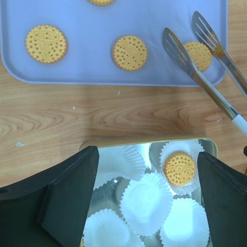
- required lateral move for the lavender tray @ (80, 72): Left
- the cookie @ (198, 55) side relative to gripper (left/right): Right
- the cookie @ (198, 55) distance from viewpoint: 13.0 inches
